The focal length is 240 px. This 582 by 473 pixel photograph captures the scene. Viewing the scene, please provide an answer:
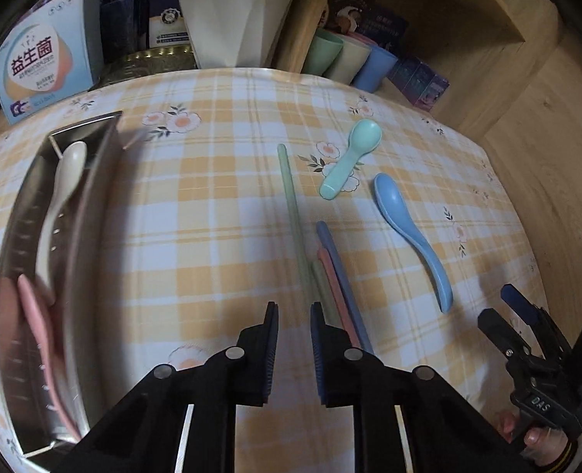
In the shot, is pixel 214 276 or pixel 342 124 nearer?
pixel 214 276

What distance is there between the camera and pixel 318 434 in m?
0.117

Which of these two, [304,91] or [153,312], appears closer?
[153,312]

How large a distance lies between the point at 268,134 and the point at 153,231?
0.490 ft

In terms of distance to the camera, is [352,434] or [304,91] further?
[304,91]

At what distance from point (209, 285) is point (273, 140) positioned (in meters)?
0.157

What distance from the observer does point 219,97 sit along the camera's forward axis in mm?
246

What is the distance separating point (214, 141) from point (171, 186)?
65 millimetres

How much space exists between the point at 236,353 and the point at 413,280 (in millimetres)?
176

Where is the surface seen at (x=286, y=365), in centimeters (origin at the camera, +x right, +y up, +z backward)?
(-0.3, -8.2, -13.7)

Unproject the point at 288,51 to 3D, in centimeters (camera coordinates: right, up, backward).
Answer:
(-0.5, 27.5, -27.5)

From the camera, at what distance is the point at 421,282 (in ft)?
0.642

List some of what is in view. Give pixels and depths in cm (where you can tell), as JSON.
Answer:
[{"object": "mint spoon", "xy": [349, 161], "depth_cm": 21.4}, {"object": "cream spoon", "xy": [63, 184]}, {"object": "steel tray", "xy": [98, 176], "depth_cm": 12.6}]

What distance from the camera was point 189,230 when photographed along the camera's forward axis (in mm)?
163

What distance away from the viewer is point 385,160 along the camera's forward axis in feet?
0.876

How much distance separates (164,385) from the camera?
5.6 centimetres

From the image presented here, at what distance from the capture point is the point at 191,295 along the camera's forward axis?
14.2 centimetres

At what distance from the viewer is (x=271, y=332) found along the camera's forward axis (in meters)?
0.094
